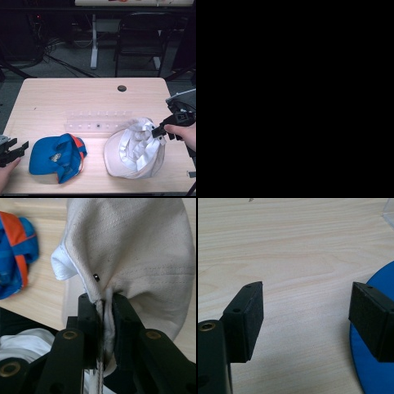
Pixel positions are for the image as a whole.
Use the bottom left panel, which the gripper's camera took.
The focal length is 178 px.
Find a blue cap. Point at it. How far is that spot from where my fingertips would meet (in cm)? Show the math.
Where the fingertips would meet: pixel (99, 306), depth ~ 11.2 cm
Blue cap: pixel (0, 253), depth ~ 37.5 cm
Ahead = object depth - fingertip depth = 37.5 - 11.2 = 26.3 cm
Right of the fingertips ~ -18.9 cm
Down from the fingertips ~ -9.5 cm
Total distance = sqrt(ahead**2 + right**2 + down**2) = sqrt(26.3**2 + (-18.9)**2 + (-9.5)**2) = 33.8 cm
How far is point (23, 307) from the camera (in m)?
0.415
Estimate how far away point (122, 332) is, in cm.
7.7
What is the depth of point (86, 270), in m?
0.088
